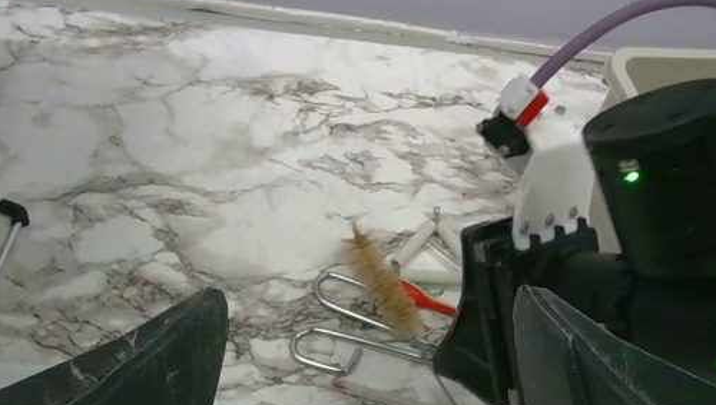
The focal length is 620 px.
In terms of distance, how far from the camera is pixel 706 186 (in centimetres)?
20.3

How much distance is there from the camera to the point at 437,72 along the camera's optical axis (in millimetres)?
636

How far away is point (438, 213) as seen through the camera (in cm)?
52.9

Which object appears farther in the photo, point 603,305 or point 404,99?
point 404,99

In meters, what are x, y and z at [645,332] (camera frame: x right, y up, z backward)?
(0.114, -0.052, -0.236)

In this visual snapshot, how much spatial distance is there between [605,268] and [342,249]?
25.6 cm

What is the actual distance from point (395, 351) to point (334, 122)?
22.4 cm

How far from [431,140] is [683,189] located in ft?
1.24

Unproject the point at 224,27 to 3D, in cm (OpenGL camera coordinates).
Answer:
(-12.9, 16.9, -61.8)

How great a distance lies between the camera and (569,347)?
101 mm

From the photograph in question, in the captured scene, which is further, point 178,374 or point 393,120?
point 393,120

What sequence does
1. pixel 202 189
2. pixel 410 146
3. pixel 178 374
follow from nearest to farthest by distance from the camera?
pixel 178 374 → pixel 202 189 → pixel 410 146

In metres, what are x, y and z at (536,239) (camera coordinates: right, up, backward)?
(0.089, -0.018, -0.302)

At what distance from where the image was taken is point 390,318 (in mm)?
451

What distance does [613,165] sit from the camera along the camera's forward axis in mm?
221

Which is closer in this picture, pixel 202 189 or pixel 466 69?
pixel 202 189

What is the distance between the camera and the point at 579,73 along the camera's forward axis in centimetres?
67.8

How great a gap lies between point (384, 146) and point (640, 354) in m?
0.47

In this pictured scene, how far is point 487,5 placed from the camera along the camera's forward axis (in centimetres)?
66.5

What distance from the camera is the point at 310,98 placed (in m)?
0.58

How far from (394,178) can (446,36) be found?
0.21 m

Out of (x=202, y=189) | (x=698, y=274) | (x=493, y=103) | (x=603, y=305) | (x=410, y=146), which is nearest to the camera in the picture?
(x=698, y=274)

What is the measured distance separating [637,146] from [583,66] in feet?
1.71
